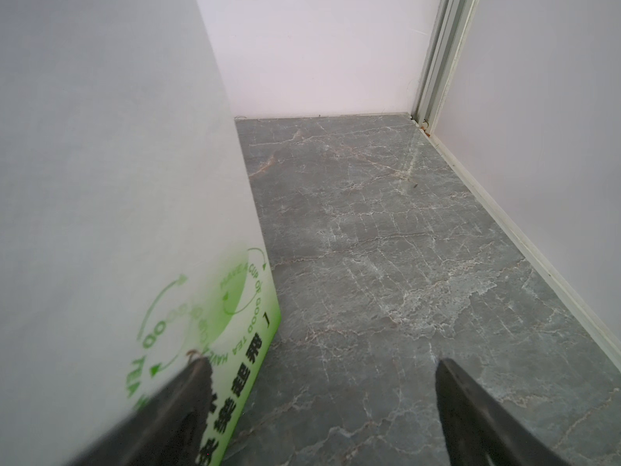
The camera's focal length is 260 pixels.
I need the actual distance from point (422, 167) to the green bag at pixel (65, 202), not the on-screen one. Measure in mm. Digits only. Answer: 331
Where along the depth axis is the green bag at pixel (65, 202), counting from the camera? Measure in mm. Digits only. Answer: 55
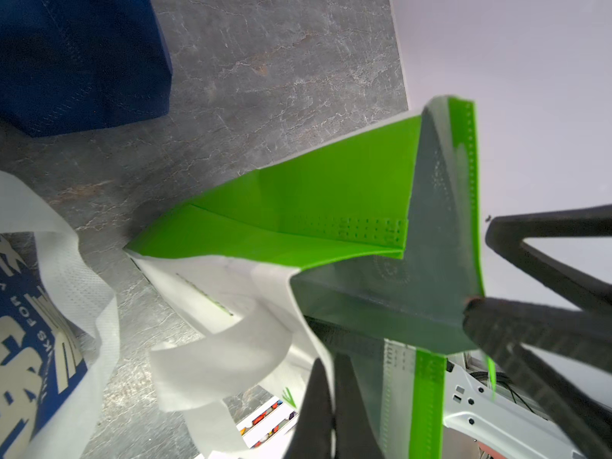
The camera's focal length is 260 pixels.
I need the actual distance from point (505, 413) to point (270, 115), not the on-screen one. Measure in mm. Digits only. Answer: 461
Where along the depth axis is point (105, 233), counting from the camera? Measure in mm. Digits only. Answer: 270
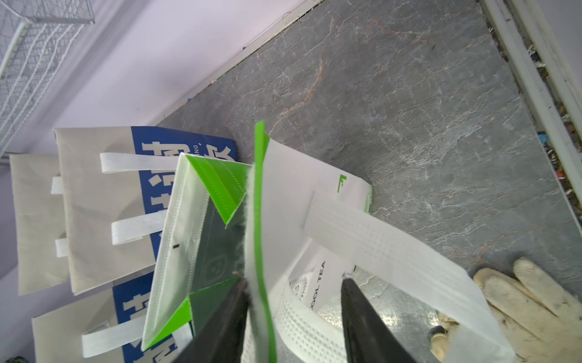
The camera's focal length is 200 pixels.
I need the actual distance from point (448, 327) to point (472, 161), not the on-screen one. Measure in mm. Digits only. Answer: 205
Where along the depth axis is point (448, 327), counting from the camera? Measure in mm. Digits only. Answer: 265
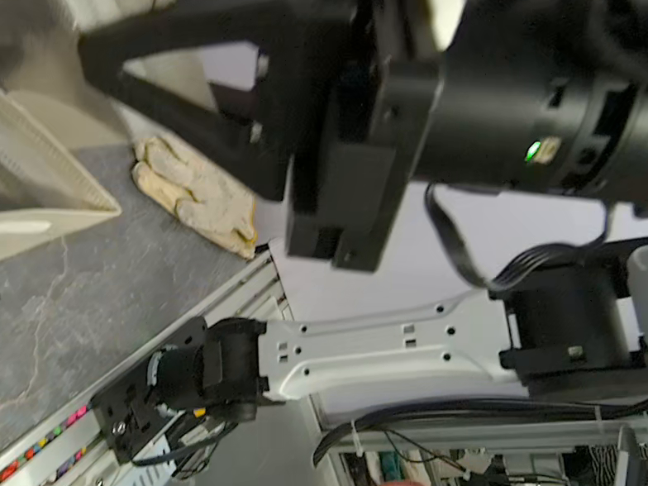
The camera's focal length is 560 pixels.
I need the actual distance from point (597, 76) to point (270, 464), not the on-screen one. Measure in mm. Digits only. Answer: 668
Where along the depth axis is point (192, 461), counting from the camera? Measure in mm. Digits only. Answer: 579
